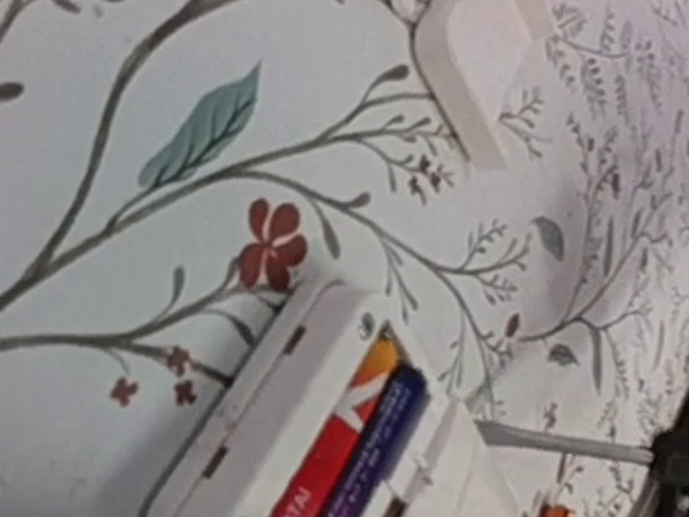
**camera to pixel (519, 320) distance pls
(Unit: inches) Answer in JSON.**
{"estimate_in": 7.2}

**Estimate the camera's range to pixel (129, 473). (Unit: inches) Answer in JSON.**
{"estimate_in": 3.4}

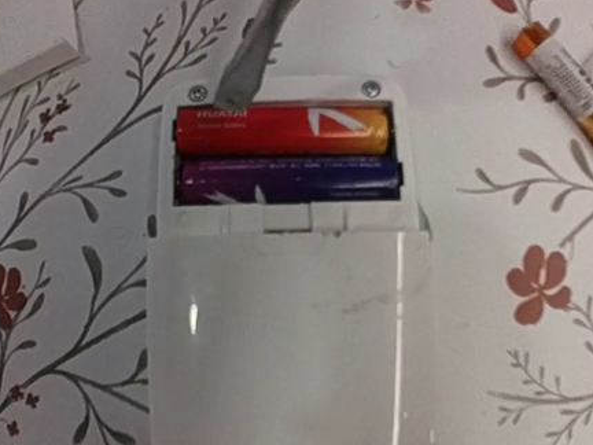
**camera to pixel (43, 419) distance pls
(Unit: inches) Answer in JSON.**
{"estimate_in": 3.8}

**Estimate the camera's range to pixel (40, 272). (Unit: inches) Answer in JSON.**
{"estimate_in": 4.0}

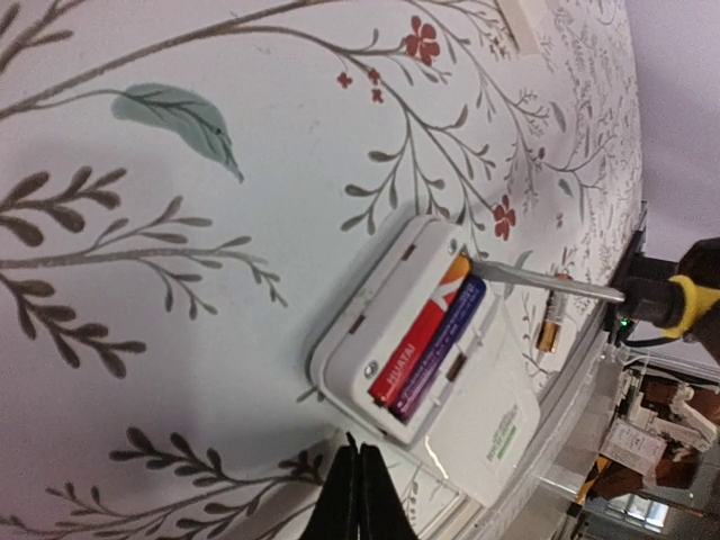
**camera to pixel (658, 126) distance pls
(Unit: inches) Answer in JSON.**
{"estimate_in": 16.4}

**Estimate the camera's range to pixel (309, 396). (Unit: inches) Answer in JSON.**
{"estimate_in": 3.4}

